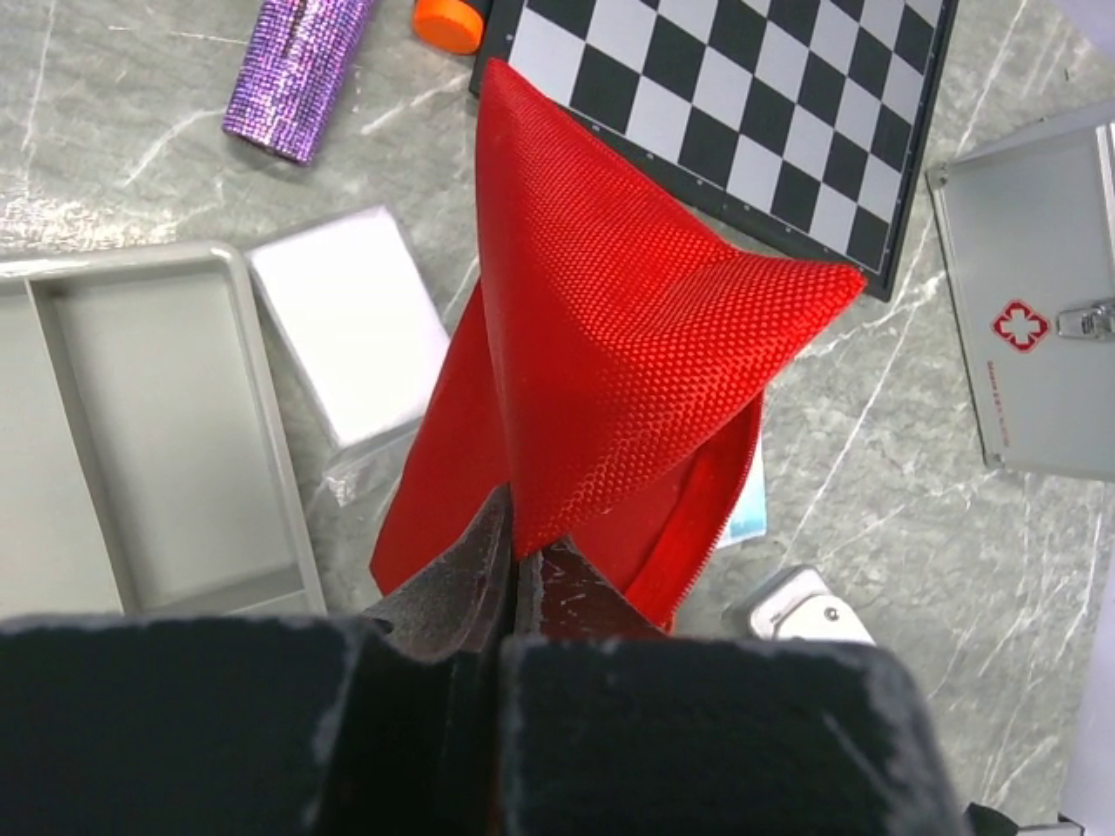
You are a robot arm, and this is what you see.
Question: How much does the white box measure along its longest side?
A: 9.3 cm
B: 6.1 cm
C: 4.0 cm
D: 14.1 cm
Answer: A

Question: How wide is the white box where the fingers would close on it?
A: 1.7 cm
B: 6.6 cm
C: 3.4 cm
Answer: B

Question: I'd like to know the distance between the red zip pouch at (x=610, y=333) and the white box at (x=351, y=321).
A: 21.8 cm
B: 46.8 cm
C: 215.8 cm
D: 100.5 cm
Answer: A

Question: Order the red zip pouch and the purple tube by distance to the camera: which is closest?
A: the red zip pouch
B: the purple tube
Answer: A

